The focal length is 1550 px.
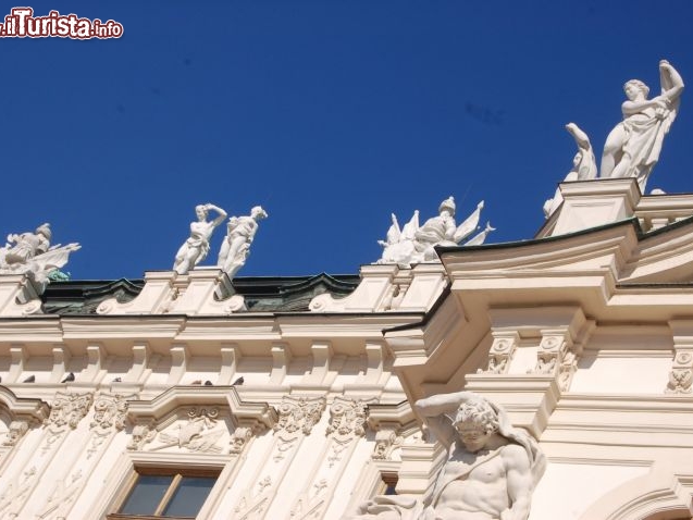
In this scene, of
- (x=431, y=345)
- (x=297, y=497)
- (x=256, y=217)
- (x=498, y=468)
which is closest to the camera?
(x=498, y=468)

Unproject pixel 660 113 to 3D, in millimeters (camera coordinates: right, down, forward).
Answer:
(3346, -1557, 16521)

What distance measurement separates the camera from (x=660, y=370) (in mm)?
13624

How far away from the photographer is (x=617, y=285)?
14047mm

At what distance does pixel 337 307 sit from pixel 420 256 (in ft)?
5.82

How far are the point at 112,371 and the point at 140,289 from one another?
1802mm

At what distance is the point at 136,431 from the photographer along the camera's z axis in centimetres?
2185

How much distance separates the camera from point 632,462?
1302 centimetres

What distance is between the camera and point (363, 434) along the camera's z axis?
68.1 feet

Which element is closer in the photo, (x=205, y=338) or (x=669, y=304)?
(x=669, y=304)

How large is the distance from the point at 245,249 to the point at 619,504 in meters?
13.3

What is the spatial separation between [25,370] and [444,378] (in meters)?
10.6

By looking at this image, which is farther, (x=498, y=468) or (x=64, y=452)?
(x=64, y=452)

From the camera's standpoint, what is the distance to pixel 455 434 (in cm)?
1287

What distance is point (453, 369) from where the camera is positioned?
49.3 feet

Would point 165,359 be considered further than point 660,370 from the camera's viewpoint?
Yes

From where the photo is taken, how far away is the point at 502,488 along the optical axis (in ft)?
40.5

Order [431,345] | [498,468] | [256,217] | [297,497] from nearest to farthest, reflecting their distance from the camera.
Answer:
[498,468] < [431,345] < [297,497] < [256,217]

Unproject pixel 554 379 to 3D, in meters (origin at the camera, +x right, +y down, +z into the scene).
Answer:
(1.82, 1.04, 13.58)

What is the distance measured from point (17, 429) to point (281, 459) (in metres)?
4.30

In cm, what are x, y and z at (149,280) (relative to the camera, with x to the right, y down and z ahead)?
(-309, 32, 2442)

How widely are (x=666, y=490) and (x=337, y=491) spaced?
796cm

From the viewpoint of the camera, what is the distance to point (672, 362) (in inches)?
535
